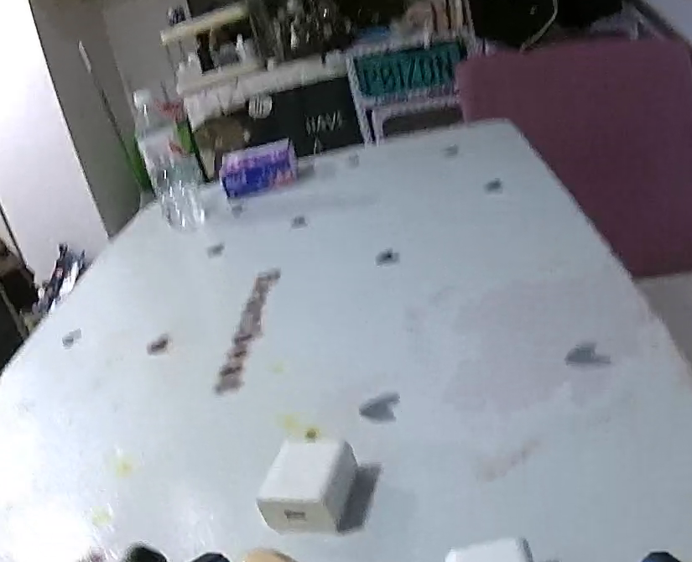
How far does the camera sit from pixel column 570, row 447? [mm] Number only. 338
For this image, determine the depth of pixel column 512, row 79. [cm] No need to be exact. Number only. 168
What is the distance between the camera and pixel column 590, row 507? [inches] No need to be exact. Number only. 12
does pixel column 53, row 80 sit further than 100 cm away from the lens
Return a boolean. true
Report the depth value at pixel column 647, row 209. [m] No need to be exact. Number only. 1.75
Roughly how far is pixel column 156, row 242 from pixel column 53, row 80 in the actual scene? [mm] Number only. 1442
